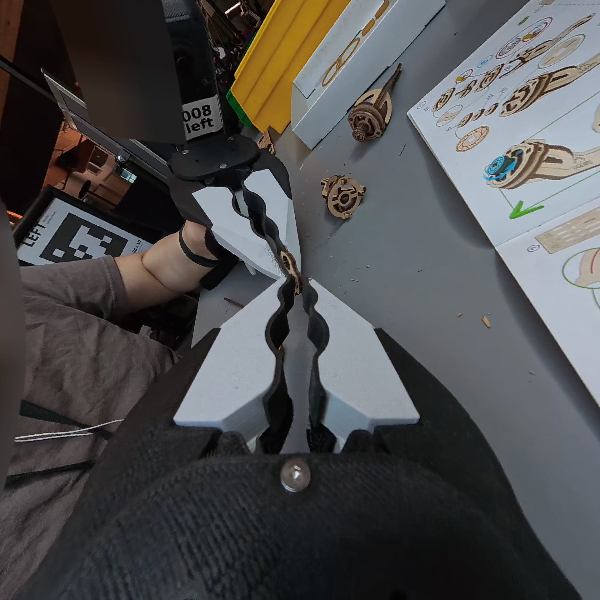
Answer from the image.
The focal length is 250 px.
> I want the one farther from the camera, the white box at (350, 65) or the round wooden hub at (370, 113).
white box
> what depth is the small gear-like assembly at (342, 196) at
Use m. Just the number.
0.197
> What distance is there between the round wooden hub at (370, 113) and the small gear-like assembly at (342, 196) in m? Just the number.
0.072
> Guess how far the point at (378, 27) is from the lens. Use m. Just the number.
0.232
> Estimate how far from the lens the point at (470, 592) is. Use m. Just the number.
0.037
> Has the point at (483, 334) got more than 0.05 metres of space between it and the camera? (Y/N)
Y
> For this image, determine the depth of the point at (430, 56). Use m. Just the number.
0.209
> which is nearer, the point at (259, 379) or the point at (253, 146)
point at (259, 379)
